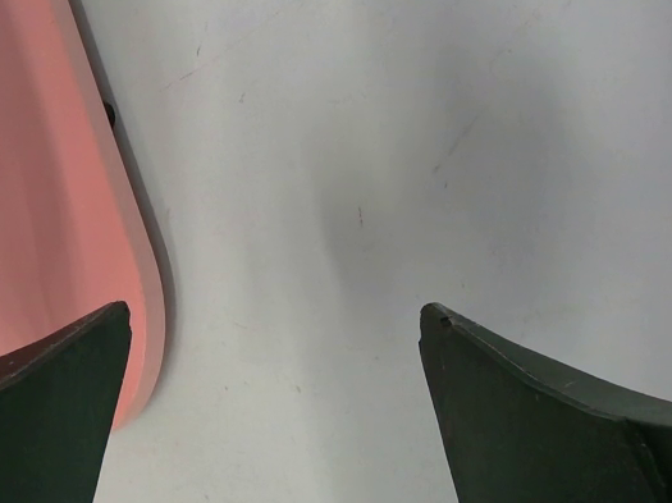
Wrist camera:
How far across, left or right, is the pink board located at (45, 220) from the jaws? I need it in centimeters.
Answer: left 14.2
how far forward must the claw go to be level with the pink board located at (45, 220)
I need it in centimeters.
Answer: 13.0
